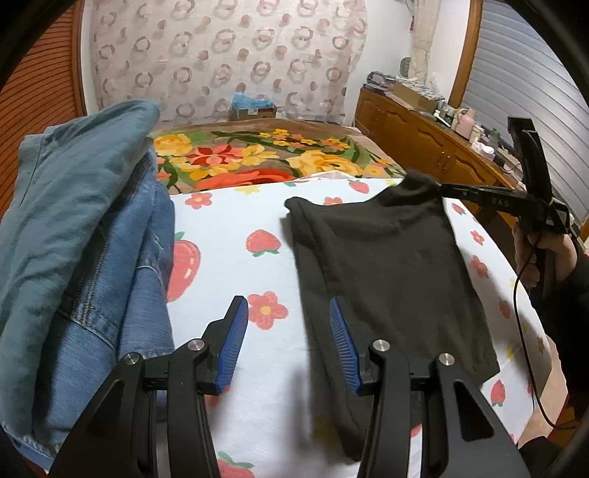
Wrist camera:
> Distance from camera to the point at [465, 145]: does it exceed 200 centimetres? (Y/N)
N
